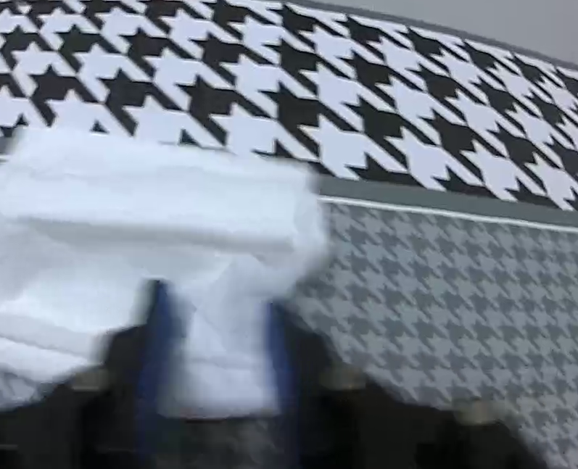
The folded white cloth at 133,259 and the spot at pixel 434,145 are 12.8cm apart.
The picture puts the folded white cloth at 133,259 at a depth of 13.0cm.
Seen from the camera, the spot at pixel 81,402 lies at a depth of 7.0cm.
The real-world distance between the spot at pixel 81,402 and the spot at pixel 562,39 is approximately 34.9cm.
The distance between the lens and the spot at pixel 463,388 is 12.8cm.
The range from the camera to the spot at pixel 562,39 is 25.9cm.
